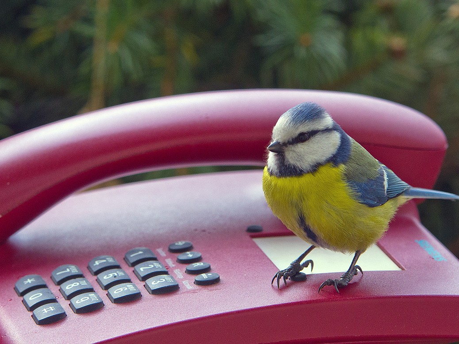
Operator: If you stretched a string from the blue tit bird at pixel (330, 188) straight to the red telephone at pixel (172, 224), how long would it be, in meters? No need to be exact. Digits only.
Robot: 0.07
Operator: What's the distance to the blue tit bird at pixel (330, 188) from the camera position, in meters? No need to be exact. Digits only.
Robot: 0.33
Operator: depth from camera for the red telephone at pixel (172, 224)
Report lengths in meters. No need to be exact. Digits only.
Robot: 0.37
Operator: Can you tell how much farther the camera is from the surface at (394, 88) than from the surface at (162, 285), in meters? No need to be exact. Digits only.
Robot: 0.13
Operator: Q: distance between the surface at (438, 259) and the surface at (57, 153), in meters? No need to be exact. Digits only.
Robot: 0.15
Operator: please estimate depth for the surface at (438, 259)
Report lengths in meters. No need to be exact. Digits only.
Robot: 0.34
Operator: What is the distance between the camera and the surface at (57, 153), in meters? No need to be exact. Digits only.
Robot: 0.36
